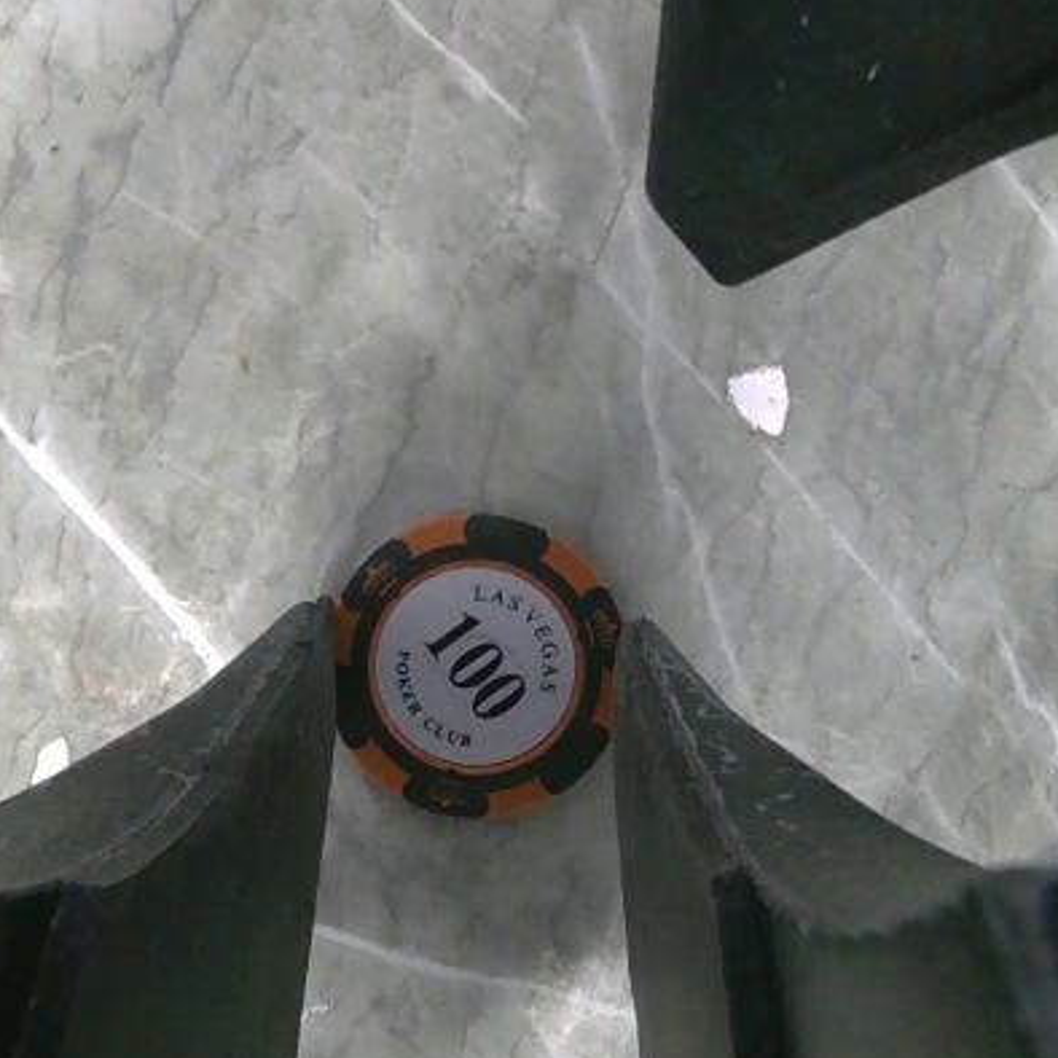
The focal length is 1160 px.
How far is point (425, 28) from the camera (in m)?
0.154
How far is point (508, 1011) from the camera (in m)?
0.157
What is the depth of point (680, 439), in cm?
15.7
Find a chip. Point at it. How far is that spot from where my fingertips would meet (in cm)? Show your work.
Where the fingertips would meet: at (481, 637), depth ≈ 14.9 cm
Chip: at (479, 613), depth ≈ 15.0 cm
Forward = object depth - fingertip depth = 15.0 - 14.9 = 0.1 cm
Right of the fingertips ≈ 0.0 cm
Down from the fingertips ≈ -0.3 cm
Total distance = √(forward² + right² + down²) = √(0.1² + 0.0² + (-0.3)²) = 0.3 cm
